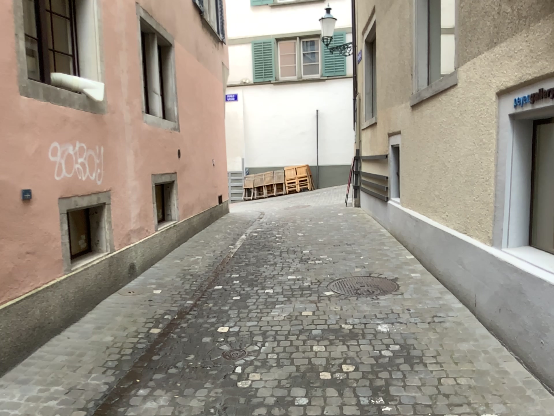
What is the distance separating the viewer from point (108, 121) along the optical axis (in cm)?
487

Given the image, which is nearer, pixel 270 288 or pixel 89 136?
pixel 89 136

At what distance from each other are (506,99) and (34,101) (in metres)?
3.52

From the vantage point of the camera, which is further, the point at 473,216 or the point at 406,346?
the point at 473,216

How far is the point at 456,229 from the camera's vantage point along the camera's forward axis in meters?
4.35

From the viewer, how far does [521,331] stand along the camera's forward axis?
302 cm

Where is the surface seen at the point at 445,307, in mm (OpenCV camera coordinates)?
(1526, 874, 4035)

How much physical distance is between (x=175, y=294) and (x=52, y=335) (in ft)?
4.64

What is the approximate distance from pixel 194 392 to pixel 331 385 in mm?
861

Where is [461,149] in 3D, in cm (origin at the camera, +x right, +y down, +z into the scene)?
(174, -54, 423)

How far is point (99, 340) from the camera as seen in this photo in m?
3.71

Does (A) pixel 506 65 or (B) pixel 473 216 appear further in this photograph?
(B) pixel 473 216

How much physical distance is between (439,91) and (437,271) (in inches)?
73.8

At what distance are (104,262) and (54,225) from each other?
0.90 m

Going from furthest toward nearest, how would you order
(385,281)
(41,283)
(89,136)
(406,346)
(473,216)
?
(385,281) > (89,136) > (473,216) > (41,283) > (406,346)

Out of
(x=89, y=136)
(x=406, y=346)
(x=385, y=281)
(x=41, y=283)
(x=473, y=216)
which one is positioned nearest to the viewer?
(x=406, y=346)

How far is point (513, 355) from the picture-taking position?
308cm

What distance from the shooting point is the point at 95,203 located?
4410 millimetres

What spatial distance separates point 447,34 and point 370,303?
8.95 feet

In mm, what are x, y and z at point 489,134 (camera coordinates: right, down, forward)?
(1685, -574, 3566)

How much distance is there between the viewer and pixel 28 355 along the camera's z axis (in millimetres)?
3363

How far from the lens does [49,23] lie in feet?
13.5

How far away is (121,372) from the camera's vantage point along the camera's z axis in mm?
3205
